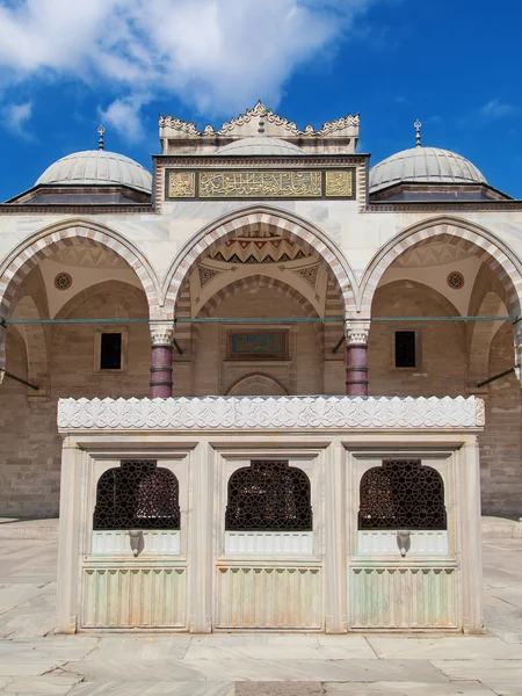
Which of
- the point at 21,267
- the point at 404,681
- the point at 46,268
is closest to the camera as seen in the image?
the point at 404,681

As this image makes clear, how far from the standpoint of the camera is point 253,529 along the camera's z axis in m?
4.45

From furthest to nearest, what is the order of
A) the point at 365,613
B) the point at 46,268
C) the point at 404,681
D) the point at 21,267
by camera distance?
1. the point at 46,268
2. the point at 21,267
3. the point at 365,613
4. the point at 404,681

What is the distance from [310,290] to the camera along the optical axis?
45.8 feet

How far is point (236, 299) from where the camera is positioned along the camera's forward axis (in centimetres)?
1440

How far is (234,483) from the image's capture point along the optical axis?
4.54m

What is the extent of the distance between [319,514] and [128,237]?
7496 millimetres

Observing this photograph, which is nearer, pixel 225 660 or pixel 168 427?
pixel 225 660

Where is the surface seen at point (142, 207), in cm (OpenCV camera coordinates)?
(-185, -219, 1097)

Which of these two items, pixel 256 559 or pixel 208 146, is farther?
pixel 208 146

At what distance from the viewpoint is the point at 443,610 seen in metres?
4.35

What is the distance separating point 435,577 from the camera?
4.36 meters

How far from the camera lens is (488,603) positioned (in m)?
5.52

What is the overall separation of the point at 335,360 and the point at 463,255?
3.13 meters

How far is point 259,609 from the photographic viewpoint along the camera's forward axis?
4348 millimetres

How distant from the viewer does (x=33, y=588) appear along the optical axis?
6.38 metres

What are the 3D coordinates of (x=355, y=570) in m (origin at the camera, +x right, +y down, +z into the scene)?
(0.58, 1.36, 4.33)

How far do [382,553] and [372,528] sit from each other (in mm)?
163

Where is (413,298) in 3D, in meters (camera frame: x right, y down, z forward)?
(3.07, -0.99, 14.20)

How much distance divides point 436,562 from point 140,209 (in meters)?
8.07

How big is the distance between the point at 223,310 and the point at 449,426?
403 inches

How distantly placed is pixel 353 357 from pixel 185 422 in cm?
663

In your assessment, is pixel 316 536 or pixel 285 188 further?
pixel 285 188
